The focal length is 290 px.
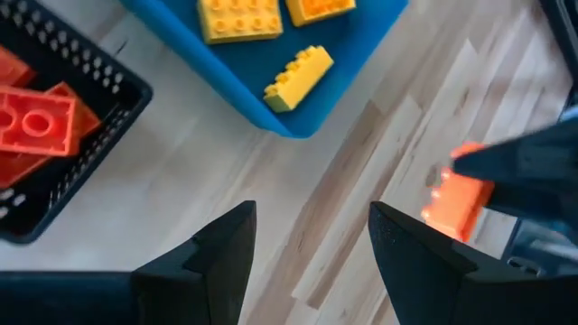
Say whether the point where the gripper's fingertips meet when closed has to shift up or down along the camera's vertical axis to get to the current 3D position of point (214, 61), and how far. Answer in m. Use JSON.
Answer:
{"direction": "up", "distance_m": 0.085}

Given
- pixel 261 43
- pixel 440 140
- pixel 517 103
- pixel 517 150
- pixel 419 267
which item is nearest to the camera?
pixel 419 267

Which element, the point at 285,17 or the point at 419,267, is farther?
the point at 285,17

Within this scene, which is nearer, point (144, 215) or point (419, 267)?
point (419, 267)

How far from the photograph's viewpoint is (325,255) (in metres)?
0.322

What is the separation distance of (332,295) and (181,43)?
294 millimetres

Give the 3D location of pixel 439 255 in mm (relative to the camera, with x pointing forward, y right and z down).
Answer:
(66, 34, 20)

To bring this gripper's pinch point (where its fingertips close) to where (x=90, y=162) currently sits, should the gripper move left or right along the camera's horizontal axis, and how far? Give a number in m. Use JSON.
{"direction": "left", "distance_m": 0.127}

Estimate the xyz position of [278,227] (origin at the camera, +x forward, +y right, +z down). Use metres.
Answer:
(0.292, -0.012, 0.061)

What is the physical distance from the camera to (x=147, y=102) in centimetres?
18.0

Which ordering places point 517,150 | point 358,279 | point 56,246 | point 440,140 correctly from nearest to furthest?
point 517,150 → point 56,246 → point 358,279 → point 440,140

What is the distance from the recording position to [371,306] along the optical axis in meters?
0.363

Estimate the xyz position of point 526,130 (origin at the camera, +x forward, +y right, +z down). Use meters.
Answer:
(0.518, 0.423, -0.063)

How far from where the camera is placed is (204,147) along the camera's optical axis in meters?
0.251

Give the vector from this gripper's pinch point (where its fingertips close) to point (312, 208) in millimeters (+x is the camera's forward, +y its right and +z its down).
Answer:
(200, 13, 27)

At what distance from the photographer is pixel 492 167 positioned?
0.633 feet

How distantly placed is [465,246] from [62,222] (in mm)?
249

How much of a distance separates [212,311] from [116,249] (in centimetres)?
20.4

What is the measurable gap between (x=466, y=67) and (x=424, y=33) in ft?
0.321

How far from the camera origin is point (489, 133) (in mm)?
460

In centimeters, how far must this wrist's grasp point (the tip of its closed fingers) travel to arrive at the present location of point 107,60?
15.4

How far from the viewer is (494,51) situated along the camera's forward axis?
1.475 ft

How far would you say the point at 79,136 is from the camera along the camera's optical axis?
0.181m

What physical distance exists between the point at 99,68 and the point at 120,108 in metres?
0.031

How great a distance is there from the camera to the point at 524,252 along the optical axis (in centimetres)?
52.5

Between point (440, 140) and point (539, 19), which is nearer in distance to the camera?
point (440, 140)

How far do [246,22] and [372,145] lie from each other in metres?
0.194
